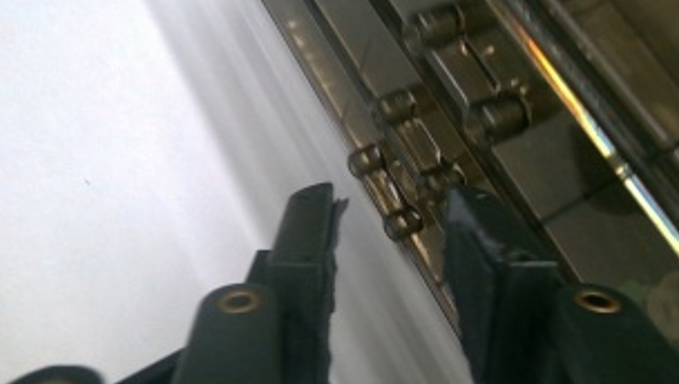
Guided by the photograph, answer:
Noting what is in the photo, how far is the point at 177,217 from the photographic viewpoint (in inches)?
6.74

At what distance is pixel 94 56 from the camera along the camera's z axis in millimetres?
190

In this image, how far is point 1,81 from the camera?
180 millimetres

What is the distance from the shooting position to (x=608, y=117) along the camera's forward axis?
0.086 meters

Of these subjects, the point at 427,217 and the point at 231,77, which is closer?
the point at 427,217

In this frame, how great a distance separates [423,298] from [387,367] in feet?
0.090

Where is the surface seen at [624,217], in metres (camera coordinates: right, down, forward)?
(0.054, 0.005, 0.090)

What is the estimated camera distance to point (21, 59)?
0.606ft

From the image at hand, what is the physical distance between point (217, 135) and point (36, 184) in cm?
6.3

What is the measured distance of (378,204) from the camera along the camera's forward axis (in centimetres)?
18.0

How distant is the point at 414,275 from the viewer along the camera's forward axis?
177 mm

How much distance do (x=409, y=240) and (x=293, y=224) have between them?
0.091 m

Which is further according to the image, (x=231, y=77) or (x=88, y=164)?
(x=231, y=77)

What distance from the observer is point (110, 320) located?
15.5 centimetres

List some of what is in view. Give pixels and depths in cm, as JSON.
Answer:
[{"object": "small metal handle", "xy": [403, 222], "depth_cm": 16.4}]

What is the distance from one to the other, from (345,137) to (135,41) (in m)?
0.093

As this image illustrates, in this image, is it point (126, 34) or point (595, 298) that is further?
point (126, 34)

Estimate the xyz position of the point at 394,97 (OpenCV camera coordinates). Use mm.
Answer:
(16, -27, 139)
